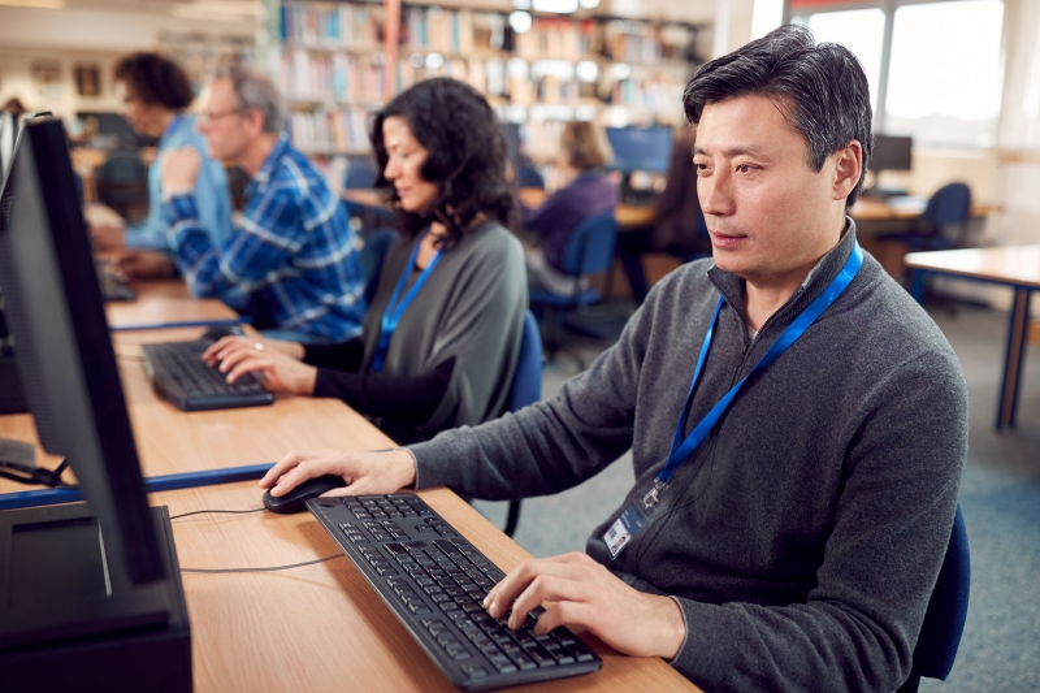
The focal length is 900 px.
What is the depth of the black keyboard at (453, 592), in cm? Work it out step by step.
Edges: (307, 502), (600, 666)
True span ≈ 33.0 cm
Span in pixels = √((600 - 307)² + (666 - 502)²) = 336 px
Distance from the camera = focal length × true span / span in pixels = 900 × 33.0 / 336 = 88.4 cm
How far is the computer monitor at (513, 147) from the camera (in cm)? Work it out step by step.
Edges: (509, 122), (515, 166)
True span ≈ 30.4 cm
Span in pixels = √((515 - 509)² + (166 - 122)²) = 44 px
Distance from the camera = focal length × true span / span in pixels = 900 × 30.4 / 44 = 621.8 cm
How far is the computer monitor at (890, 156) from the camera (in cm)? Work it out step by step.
Edges: (870, 157), (911, 157)
True span ≈ 32.7 cm
Span in pixels = 911 - 870 = 41 px
Distance from the camera = focal length × true span / span in pixels = 900 × 32.7 / 41 = 717.8 cm
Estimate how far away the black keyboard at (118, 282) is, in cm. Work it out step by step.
Edges: (102, 293), (135, 293)
True span ≈ 10.0 cm
Span in pixels = 135 - 102 = 33 px
Distance from the camera = focal length × true span / span in pixels = 900 × 10.0 / 33 = 272.7 cm
